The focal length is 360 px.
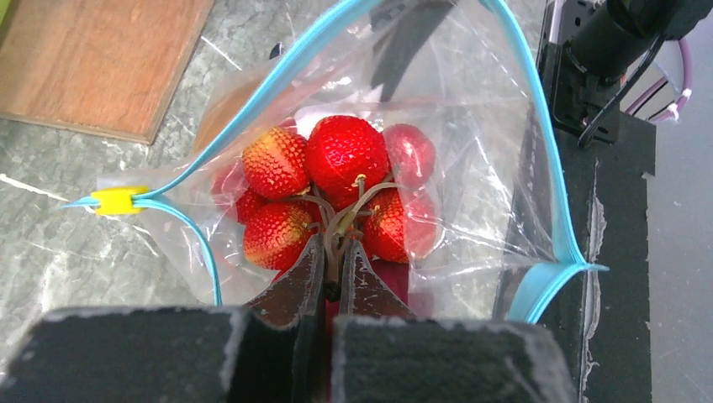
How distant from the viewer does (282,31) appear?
36.0 cm

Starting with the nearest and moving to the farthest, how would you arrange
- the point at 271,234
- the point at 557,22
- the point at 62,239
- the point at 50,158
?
the point at 271,234 < the point at 62,239 < the point at 50,158 < the point at 557,22

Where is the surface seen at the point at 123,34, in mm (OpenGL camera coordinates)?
(-205, 150, -317)

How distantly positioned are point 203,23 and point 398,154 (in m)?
0.279

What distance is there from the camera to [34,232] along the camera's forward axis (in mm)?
256

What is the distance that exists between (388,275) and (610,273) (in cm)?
23.6

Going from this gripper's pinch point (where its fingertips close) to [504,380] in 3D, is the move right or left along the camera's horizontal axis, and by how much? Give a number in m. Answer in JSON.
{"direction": "right", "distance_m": 0.019}

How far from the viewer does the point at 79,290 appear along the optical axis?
245mm

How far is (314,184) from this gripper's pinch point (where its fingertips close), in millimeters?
36

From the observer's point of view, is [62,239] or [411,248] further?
[62,239]

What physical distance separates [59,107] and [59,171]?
0.171 feet

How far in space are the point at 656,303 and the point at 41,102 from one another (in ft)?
1.701

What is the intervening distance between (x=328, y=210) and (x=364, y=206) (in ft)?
0.056

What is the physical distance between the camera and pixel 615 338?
27.7 centimetres

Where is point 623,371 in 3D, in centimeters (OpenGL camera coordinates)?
(20.0, -12.6, -26.8)

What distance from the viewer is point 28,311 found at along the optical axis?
236 millimetres

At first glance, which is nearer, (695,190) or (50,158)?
(50,158)

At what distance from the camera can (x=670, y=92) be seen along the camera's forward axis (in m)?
0.396

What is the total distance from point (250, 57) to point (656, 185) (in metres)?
0.406

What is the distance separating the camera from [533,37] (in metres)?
0.407

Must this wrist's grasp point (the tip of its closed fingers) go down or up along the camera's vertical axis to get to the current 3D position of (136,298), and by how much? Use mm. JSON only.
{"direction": "down", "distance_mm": 48}

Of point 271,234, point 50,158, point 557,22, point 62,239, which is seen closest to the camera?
point 271,234

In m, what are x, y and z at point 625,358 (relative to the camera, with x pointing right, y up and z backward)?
(0.204, -0.118, -0.272)

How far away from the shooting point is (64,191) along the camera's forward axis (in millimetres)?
270

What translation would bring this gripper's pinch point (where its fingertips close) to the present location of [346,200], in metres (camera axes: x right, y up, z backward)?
(0.002, 0.019, -0.017)

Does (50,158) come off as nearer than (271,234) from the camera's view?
No

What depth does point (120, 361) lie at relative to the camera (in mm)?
31
